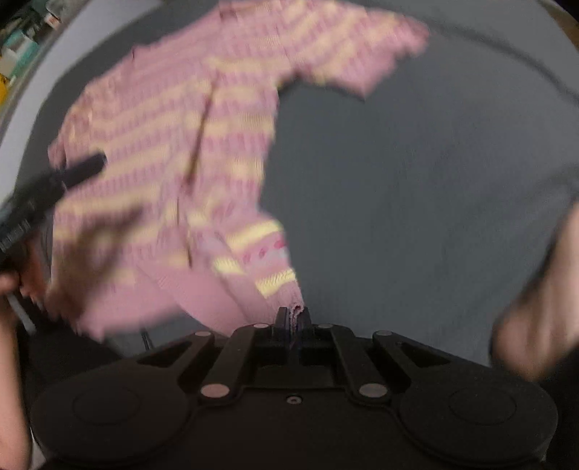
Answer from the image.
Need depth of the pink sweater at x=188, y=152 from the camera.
24.9 centimetres

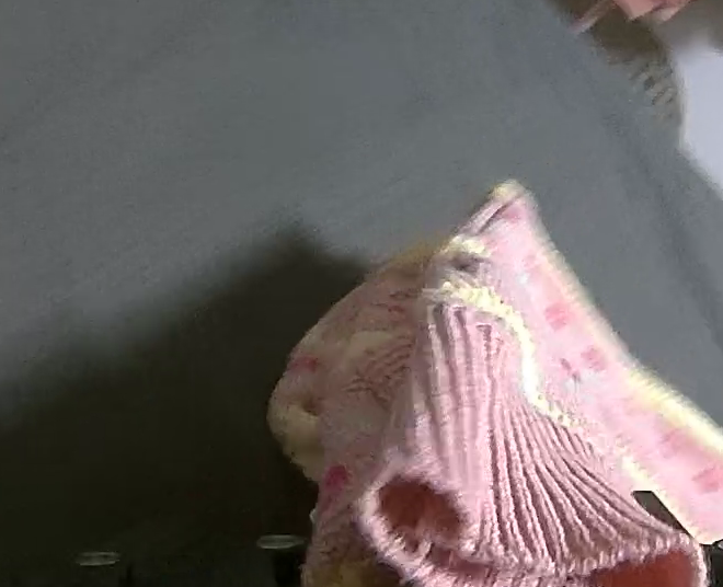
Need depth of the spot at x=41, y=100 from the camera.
18.3 centimetres

